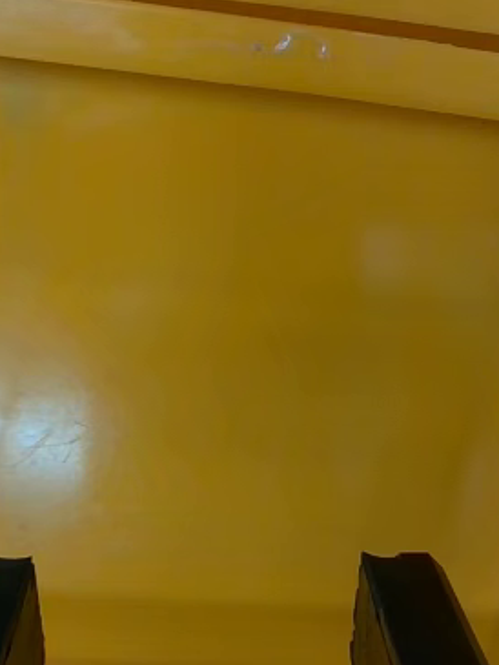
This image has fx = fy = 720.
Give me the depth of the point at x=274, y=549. 12.3 inches
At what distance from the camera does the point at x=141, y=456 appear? 11.1 inches
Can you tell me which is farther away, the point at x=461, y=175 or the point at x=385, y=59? The point at x=461, y=175
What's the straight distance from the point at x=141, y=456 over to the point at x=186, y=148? 4.8 inches
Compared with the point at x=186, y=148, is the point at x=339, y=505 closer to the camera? No
